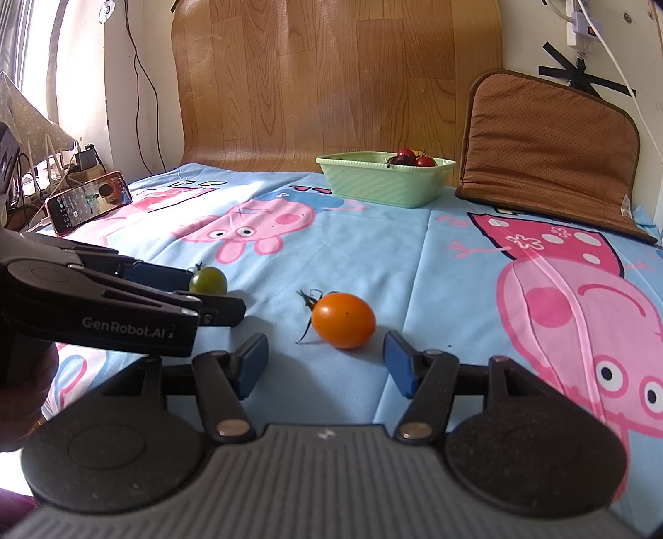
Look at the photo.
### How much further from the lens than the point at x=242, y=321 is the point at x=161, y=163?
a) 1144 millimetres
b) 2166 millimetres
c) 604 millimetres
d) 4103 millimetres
c)

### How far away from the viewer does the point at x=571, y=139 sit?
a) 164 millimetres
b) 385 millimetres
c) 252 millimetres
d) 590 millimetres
b)

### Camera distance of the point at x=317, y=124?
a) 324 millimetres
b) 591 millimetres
b)

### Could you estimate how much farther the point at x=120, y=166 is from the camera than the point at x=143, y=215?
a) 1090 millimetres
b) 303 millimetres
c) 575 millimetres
b)

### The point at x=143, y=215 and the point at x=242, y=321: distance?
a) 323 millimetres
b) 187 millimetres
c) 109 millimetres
a)

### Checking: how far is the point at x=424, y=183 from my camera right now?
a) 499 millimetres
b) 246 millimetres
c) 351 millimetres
c)

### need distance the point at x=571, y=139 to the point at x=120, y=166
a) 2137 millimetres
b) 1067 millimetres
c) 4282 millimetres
b)

